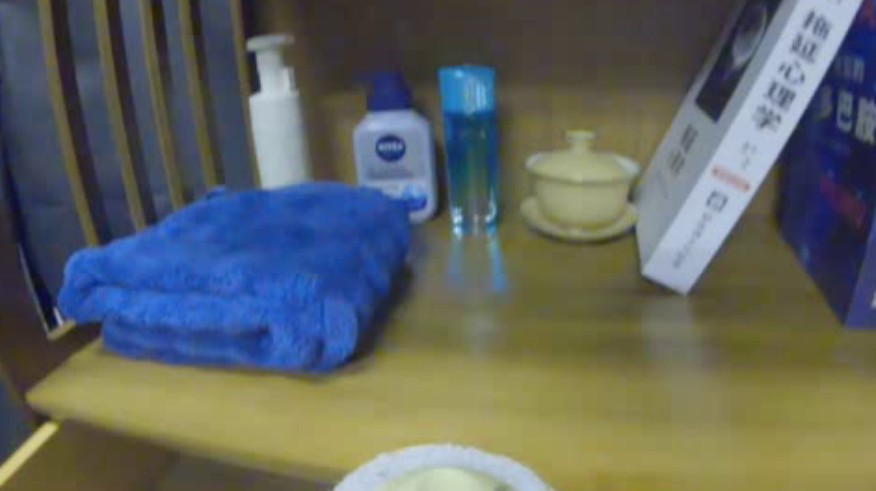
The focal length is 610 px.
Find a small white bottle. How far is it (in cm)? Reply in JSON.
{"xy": [395, 147], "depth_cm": 44.4}
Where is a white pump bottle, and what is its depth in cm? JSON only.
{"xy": [276, 114], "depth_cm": 43.8}
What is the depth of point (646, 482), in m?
0.22
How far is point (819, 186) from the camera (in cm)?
34.5
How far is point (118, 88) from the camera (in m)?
0.33
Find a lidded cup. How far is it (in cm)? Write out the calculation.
Location: (581, 185)
Edges: (525, 182), (630, 190)
Size in pixels = sqrt((630 - 525)**2 + (190 - 182)**2) = 105 px
True size ~ 7.4 cm
Depth = focal length * true size / size in pixels = 610 * 7.4 / 105 = 43.0 cm
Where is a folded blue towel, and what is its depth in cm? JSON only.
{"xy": [248, 274], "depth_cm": 27.7}
